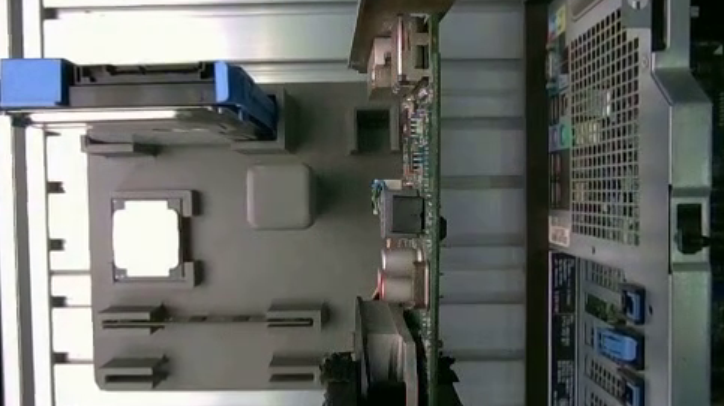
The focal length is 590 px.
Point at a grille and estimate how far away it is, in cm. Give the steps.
Pixel: (604, 59)
Endpoints: (604, 18), (604, 238)
Apparent size = 238 - 18 = 220 px
Actual size ≈ 11.1 cm
Depth = focal length * actual size / apparent size = 590 * 11.1 / 220 = 29.8 cm
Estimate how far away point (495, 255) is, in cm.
40.3
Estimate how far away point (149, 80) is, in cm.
25.0
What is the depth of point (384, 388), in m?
0.125
